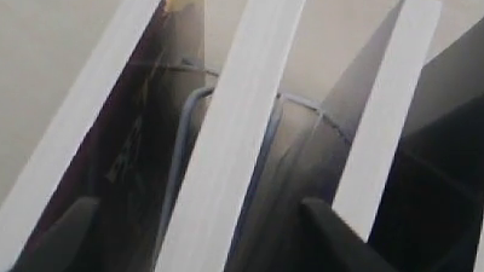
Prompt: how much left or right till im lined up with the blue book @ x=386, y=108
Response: 5.4 centimetres right

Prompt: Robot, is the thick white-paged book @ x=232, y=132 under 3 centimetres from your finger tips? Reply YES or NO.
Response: NO

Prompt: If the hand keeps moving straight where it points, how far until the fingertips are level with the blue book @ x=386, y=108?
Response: 5.9 centimetres

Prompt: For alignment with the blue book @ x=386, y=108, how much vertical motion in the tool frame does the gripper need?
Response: 0.4 centimetres up

